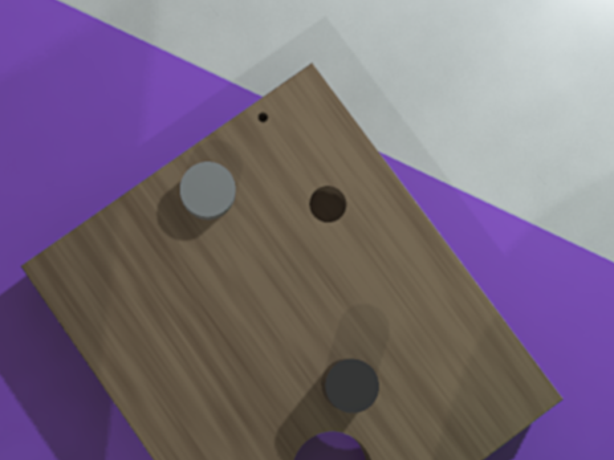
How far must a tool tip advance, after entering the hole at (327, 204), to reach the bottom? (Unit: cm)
1.4

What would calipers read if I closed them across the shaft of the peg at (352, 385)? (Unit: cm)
2.1

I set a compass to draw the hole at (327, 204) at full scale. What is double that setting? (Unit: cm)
1.6

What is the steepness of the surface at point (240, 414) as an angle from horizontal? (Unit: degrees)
0

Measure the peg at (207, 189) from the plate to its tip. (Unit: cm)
1.1

